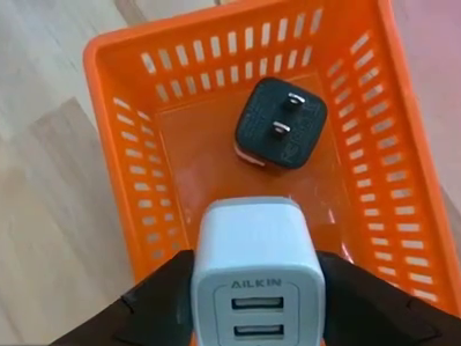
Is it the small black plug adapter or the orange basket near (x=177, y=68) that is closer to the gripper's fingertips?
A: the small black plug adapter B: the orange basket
A: the small black plug adapter
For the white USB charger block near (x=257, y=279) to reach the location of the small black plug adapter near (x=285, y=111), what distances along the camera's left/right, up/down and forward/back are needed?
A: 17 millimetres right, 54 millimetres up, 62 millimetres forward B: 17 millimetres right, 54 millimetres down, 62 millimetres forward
A: 17 millimetres right, 54 millimetres up, 62 millimetres forward
